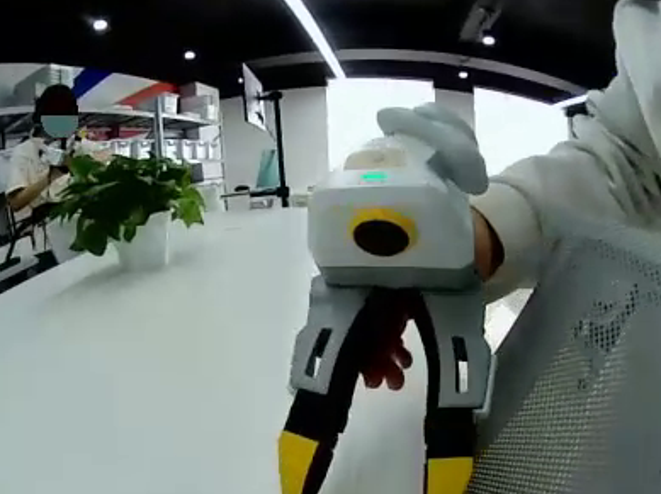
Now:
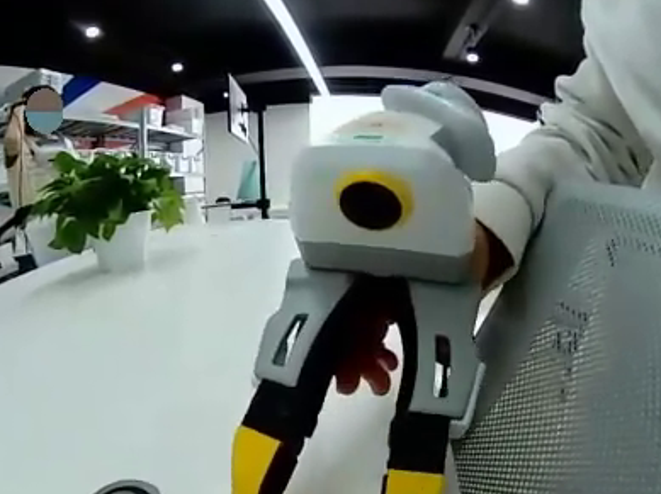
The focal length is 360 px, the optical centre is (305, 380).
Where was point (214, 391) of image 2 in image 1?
[243, 412]
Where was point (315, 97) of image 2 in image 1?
[331, 80]
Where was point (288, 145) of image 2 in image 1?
[305, 126]
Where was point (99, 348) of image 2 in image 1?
[129, 363]
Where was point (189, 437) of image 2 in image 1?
[222, 461]
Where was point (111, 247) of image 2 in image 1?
[132, 247]
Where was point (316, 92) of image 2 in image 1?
[332, 75]
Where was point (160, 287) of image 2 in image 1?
[184, 292]
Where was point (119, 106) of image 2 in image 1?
[132, 95]
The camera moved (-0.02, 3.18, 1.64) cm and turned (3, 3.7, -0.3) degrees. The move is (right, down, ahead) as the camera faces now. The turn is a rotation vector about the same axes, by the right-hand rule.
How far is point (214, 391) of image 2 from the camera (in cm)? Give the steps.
Match in image 1: (243, 412)
Lens distortion: small
With the camera's turn undone = (243, 412) rotated by (-3, -3.7, 0.3) degrees = (218, 431)
Shift in y = 431 − 391 = 40 px
Pixels from centre = 431 − 380 = 51 px
Depth = (focal length × move down − pixels from centre × move ahead) / shift = (360 × 3.18 − 51 × 1.64) / 40 = (1144.8 − 83.64) / 40 = 1061.16 / 40 = 26.5 cm
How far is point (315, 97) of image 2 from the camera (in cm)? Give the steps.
Match in image 1: (331, 80)
Lens distortion: too large to triangulate
Depth ≈ 398.2 cm
